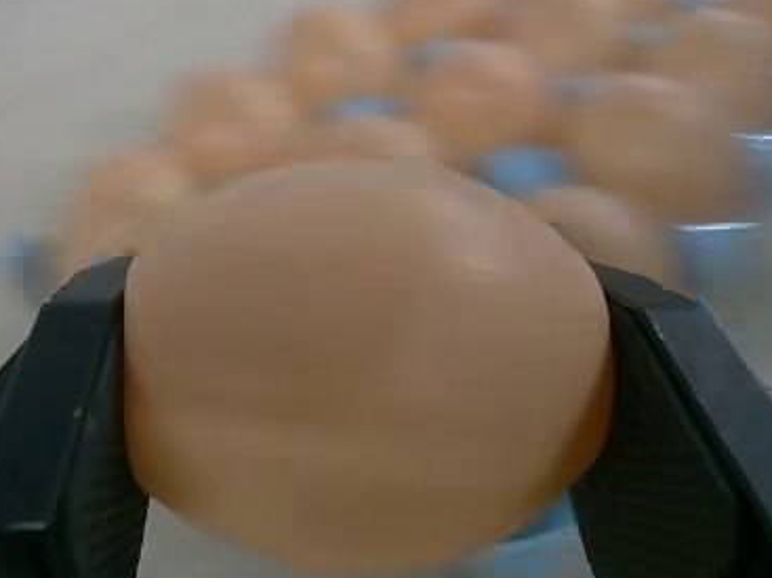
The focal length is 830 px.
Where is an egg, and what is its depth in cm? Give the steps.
Pixel: (369, 389)
Endpoints: (125, 367), (611, 367)
Size in pixels = 611 - 125 = 486 px
Actual size ≈ 4.5 cm
Depth = focal length * actual size / size in pixels = 830 * 4.5 / 486 = 7.7 cm
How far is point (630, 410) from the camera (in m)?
0.07
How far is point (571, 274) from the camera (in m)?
0.08
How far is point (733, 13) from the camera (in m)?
0.25
